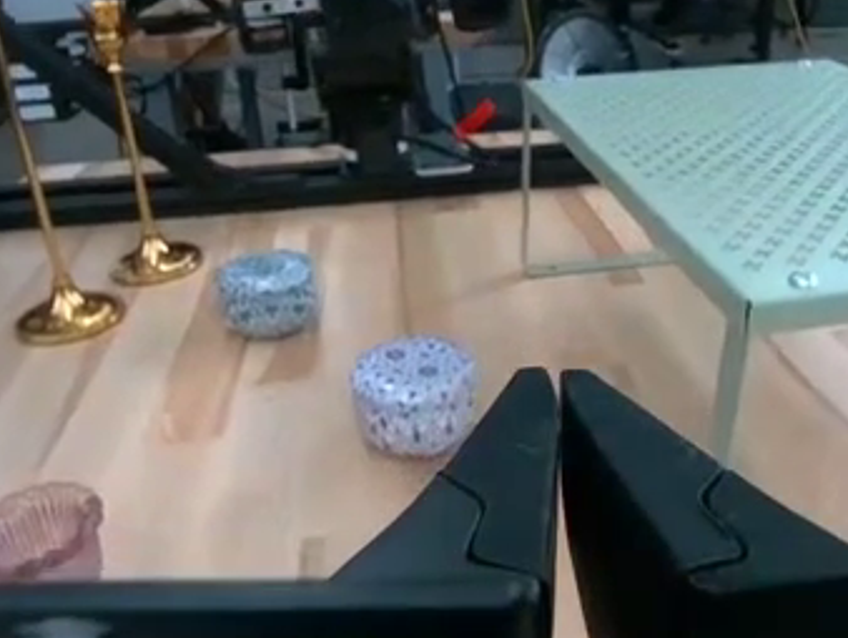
Query: To bring the slender gold candlestick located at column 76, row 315 to the middle of the view, should the image content be dragged left or right?
Result: Right.
Query: After the wrist spins the camera 360 degrees about its viewing axis, where does the slender gold candlestick appear, right or left?
Result: Left.
Query: Which half of the photo could you skip when looking for the round holder located at column 31, row 541, left or right?
Result: Right.
